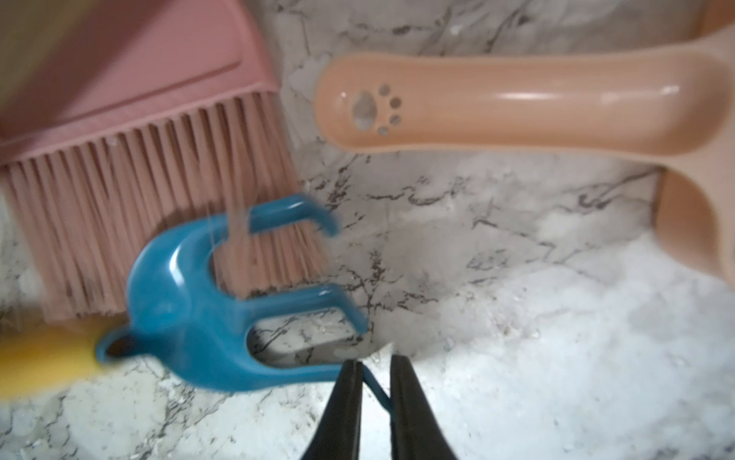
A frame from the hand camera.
The rake near column 191, row 318 is at a depth of 92 millimetres.
In this image, the depth of the spot at pixel column 188, row 58 is roughly 81 millimetres.
The Euclidean distance from the rake near column 191, row 318 to the spot at pixel column 280, row 278 measures 34 millimetres.
Relative to the camera, the spot at pixel column 441, row 32 sits at a depth of 78 millimetres.
